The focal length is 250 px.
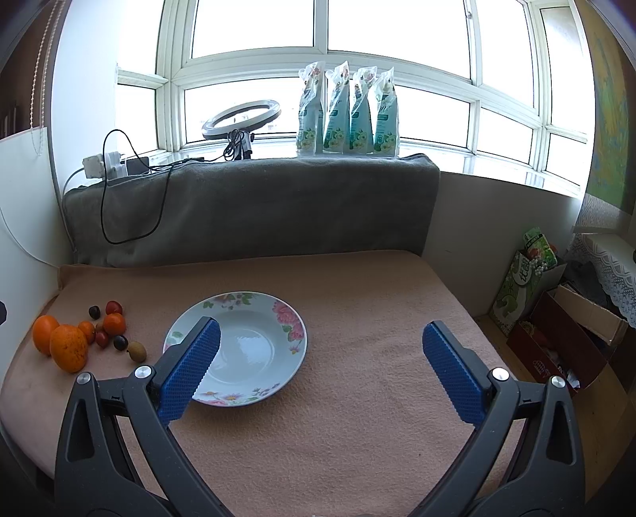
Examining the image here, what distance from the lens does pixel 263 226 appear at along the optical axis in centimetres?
41.6

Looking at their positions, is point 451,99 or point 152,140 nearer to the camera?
point 152,140

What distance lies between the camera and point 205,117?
987 millimetres

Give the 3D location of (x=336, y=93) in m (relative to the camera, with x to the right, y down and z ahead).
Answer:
(0.041, -0.370, 0.490)

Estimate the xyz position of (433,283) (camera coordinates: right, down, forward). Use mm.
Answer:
(203, 58, 402)

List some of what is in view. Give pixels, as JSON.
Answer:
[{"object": "ring light", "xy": [241, 119]}]

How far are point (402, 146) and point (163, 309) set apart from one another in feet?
3.88

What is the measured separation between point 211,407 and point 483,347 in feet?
1.14

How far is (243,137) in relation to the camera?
44.9 centimetres

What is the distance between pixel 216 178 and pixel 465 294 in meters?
0.67

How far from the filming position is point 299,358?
244 millimetres

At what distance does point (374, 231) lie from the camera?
1.503 ft

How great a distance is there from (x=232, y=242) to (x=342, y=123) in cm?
36.2

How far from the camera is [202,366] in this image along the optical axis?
88 mm

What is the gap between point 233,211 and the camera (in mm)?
390

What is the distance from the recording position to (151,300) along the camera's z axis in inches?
13.91

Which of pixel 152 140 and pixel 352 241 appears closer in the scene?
pixel 352 241

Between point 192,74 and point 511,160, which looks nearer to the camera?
point 192,74
